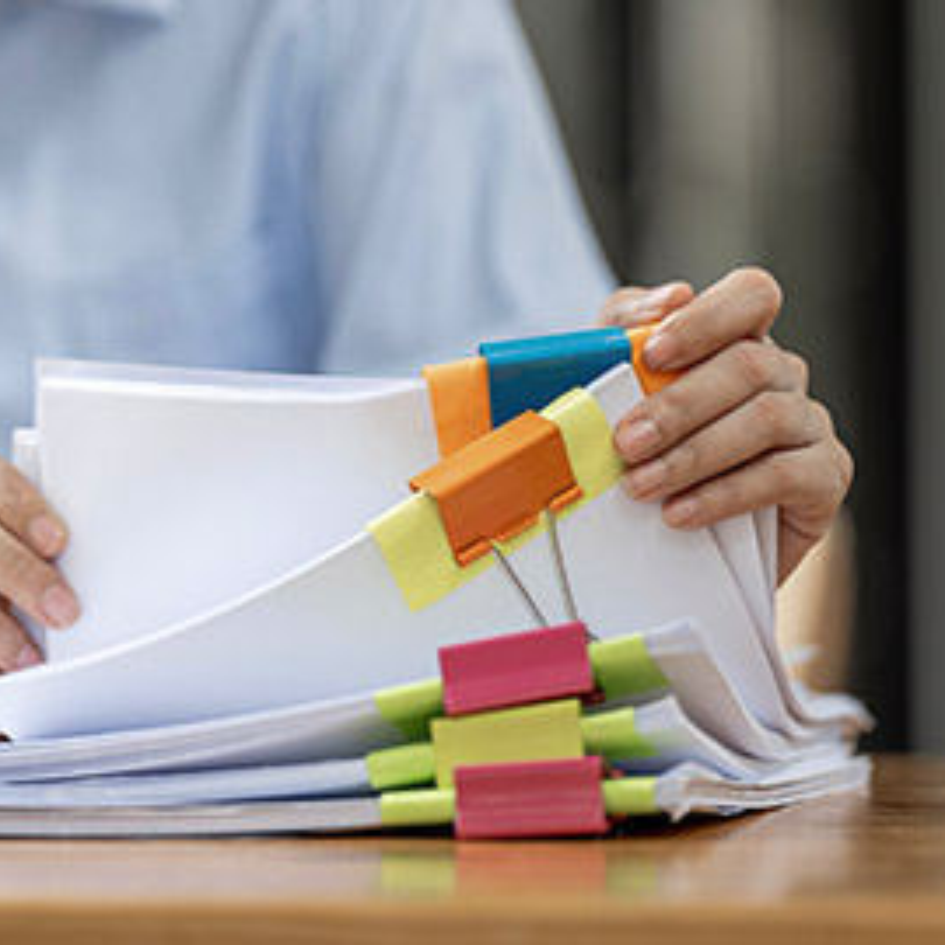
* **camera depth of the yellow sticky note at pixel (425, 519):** 81 centimetres.
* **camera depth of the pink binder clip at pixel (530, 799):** 78 centimetres.
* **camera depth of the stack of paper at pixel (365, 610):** 82 centimetres.
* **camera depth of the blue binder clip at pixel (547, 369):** 83 centimetres.
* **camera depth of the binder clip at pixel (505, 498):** 81 centimetres.
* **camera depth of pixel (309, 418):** 83 centimetres.
